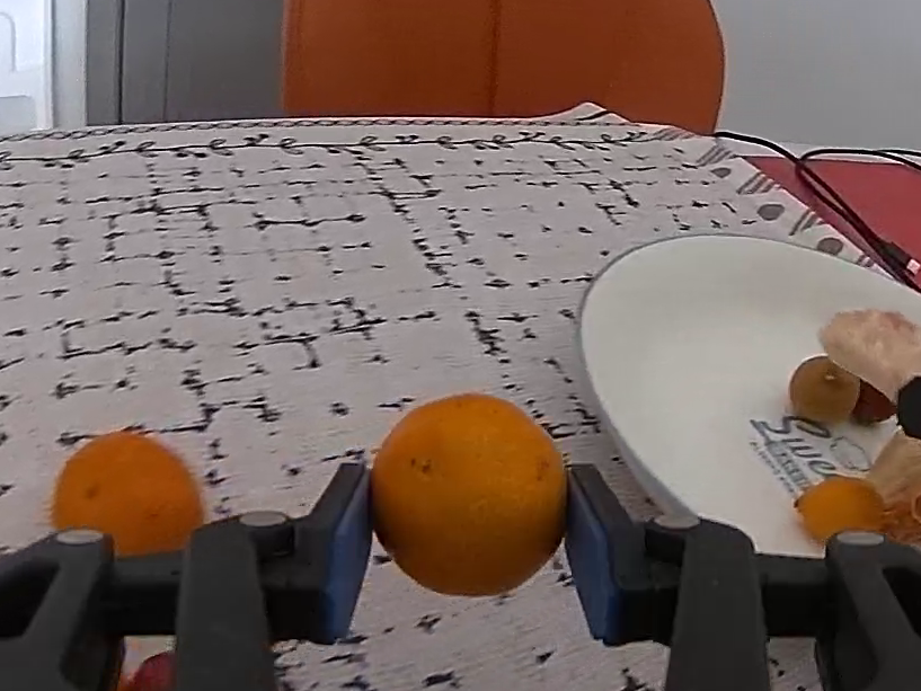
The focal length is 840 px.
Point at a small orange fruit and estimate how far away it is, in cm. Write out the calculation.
Position in the image: (466, 480)
Endpoints: (468, 395), (468, 595)
Span in pixels = 595 - 395 = 200 px
Real span ≈ 3.5 cm
Distance from the camera = focal length × real span / span in pixels = 840 × 3.5 / 200 = 14.7 cm
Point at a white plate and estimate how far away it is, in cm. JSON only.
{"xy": [697, 328], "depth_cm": 32.1}
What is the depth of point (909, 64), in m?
0.912
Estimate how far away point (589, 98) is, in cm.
84.1
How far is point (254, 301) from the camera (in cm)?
31.2
